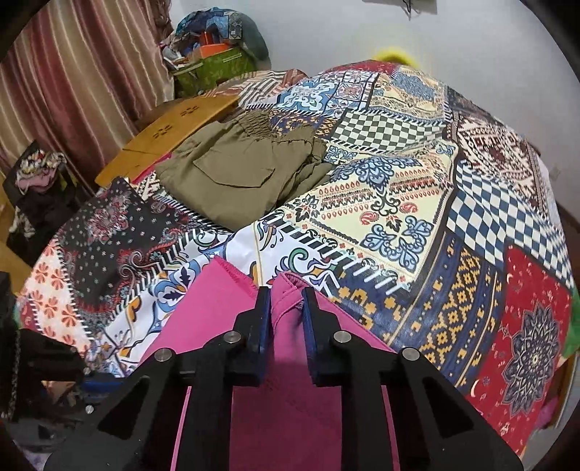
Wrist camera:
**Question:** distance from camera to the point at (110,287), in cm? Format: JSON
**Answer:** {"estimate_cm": 21.2}

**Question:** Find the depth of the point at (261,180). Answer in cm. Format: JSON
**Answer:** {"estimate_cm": 28.1}

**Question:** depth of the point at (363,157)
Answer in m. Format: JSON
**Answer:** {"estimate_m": 0.332}

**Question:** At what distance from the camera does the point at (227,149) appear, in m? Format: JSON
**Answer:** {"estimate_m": 0.316}

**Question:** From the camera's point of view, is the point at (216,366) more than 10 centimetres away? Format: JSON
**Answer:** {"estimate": false}

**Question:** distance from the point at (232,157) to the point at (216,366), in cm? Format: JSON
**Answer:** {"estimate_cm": 29.8}

